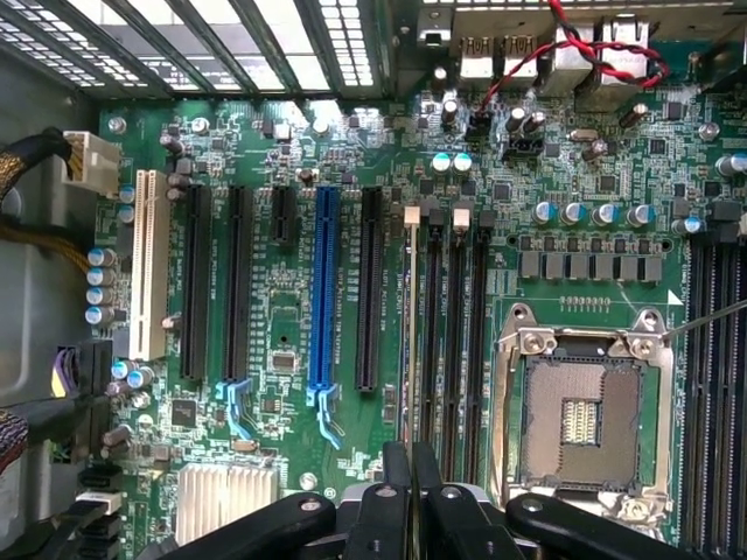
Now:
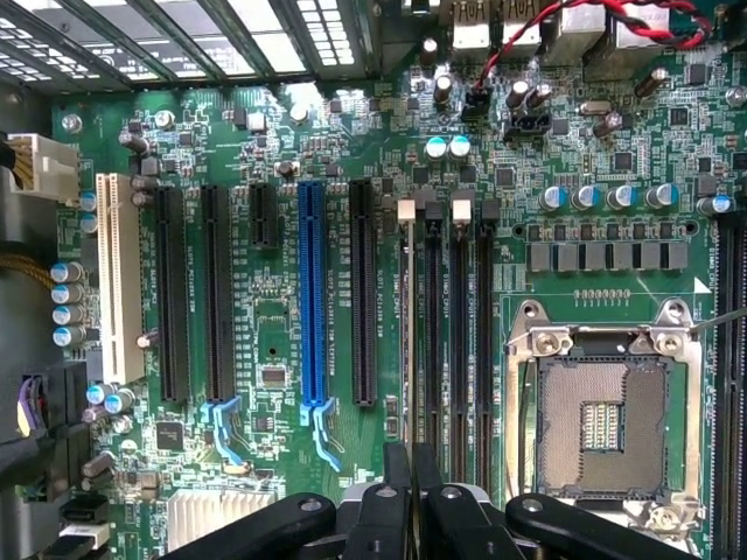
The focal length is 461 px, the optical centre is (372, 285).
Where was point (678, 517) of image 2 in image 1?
[648, 509]
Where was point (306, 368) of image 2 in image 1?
[314, 354]
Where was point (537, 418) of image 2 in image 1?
[522, 411]
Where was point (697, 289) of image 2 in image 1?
[670, 301]
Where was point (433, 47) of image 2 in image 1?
[443, 75]
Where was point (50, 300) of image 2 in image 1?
[85, 281]
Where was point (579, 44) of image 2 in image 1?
[571, 79]
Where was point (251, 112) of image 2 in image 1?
[278, 123]
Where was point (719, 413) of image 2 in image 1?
[687, 415]
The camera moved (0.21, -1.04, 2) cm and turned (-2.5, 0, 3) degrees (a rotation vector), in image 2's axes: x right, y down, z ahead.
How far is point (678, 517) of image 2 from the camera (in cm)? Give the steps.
Match in image 1: (648, 509)
Lens distortion: small
Corrected for the turn = (648, 509) rotated by (2.5, 0, -3) degrees = (653, 470)
Shift in y = 470 - 517 = -47 px
Pixels from centre = 470 - 285 = 185 px
Depth = (focal length * move down - pixels from centre * move ahead) / shift = (461 * (-1.04) - 185 * 2) / (-47) = (-479.44 - 370) / (-47) = -849.44 / (-47) = 18.1 cm
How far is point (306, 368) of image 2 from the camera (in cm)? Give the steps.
Match in image 1: (314, 354)
Lens distortion: small
Corrected for the turn = (314, 354) rotated by (2.5, 0, -3) degrees = (317, 336)
Shift in y = 336 - 368 = -32 px
Pixels from centre = 336 - 285 = 51 px
Depth = (focal length * move down - pixels from centre * move ahead) / shift = (461 * (-1.04) - 51 * 2) / (-32) = (-479.44 - 102) / (-32) = -581.44 / (-32) = 18.2 cm
